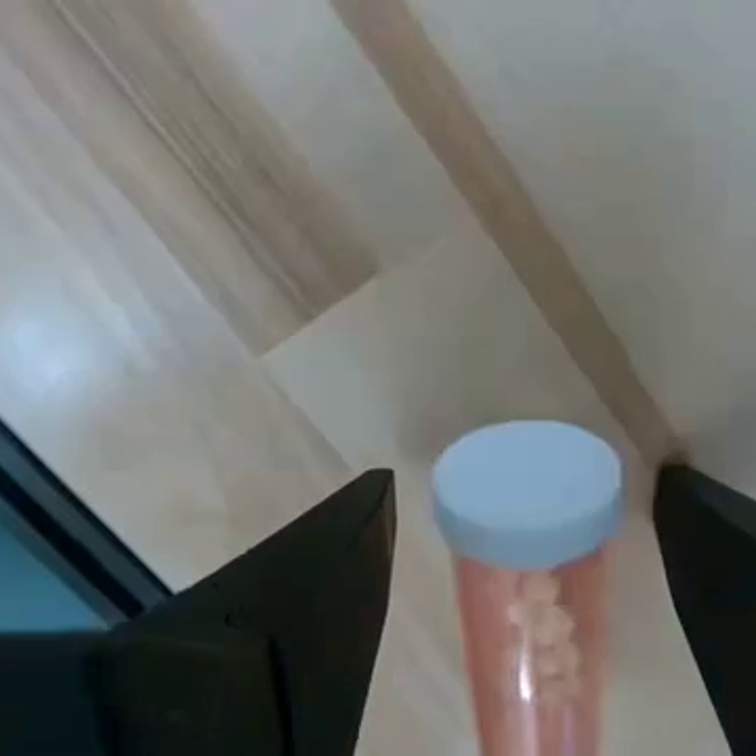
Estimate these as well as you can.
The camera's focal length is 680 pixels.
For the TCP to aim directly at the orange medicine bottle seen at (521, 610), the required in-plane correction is 3 mm left and 6 mm down.
